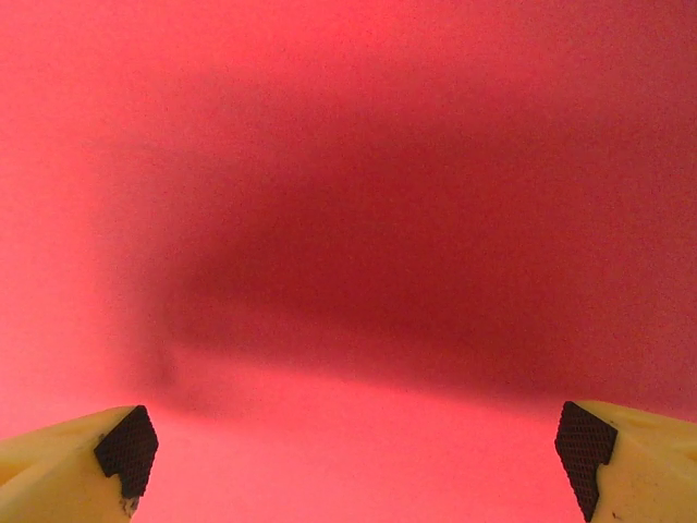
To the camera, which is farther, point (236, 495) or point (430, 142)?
point (236, 495)

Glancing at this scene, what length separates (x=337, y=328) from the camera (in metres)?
0.10

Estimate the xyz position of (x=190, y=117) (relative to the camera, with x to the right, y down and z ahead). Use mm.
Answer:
(-34, -30, 88)

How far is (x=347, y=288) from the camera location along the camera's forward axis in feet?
0.32

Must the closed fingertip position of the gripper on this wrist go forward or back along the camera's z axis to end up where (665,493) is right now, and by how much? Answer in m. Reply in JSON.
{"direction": "back", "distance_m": 0.029}

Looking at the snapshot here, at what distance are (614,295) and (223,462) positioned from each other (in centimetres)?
10.7

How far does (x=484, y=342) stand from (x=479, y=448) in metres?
0.03

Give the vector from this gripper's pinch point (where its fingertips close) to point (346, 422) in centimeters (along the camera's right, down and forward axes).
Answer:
(-0.2, 0.6, 1.6)

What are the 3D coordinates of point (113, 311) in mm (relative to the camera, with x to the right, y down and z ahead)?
(-57, 12, 101)

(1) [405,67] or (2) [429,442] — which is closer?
(1) [405,67]

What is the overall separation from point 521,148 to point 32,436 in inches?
4.27

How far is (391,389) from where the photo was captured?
0.347ft

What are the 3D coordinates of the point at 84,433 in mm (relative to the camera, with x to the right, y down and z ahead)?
(-49, 31, 77)

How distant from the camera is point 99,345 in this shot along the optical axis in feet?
0.34

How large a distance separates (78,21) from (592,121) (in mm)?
105

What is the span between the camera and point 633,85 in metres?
0.09

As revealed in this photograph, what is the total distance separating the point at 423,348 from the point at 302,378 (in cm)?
3.1

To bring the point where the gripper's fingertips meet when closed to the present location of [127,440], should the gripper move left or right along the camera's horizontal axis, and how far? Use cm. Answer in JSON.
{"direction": "left", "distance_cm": 4.6}

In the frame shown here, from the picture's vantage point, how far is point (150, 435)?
0.09m

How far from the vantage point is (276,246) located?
9.5cm

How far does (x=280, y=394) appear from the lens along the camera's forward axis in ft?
0.35

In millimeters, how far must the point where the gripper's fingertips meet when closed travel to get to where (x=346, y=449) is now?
23

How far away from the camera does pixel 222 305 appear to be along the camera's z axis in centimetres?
10.0

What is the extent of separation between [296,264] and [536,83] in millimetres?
63

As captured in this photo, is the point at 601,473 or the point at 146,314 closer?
the point at 601,473
